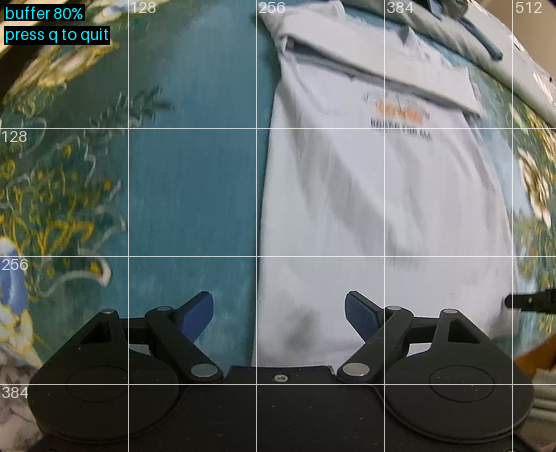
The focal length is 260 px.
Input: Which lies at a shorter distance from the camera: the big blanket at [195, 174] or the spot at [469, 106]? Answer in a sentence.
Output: That's the big blanket at [195, 174].
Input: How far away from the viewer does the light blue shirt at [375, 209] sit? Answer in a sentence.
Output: That's 8 inches.
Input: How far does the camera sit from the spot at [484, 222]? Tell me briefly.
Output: 10 inches or so.
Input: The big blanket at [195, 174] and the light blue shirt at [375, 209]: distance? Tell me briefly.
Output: Approximately 6 inches.
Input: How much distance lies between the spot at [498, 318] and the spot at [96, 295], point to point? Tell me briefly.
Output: Just about 16 inches.
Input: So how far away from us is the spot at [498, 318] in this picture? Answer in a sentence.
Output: That's 9 inches.
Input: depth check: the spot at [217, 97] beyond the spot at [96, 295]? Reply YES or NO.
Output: YES
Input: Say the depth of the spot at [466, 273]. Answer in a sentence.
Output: It's about 9 inches away.
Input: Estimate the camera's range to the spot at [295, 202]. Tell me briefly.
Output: Roughly 8 inches from the viewpoint.
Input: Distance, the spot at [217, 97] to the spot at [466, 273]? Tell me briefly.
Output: 12 inches
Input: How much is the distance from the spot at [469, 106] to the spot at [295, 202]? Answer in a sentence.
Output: I get 13 inches.
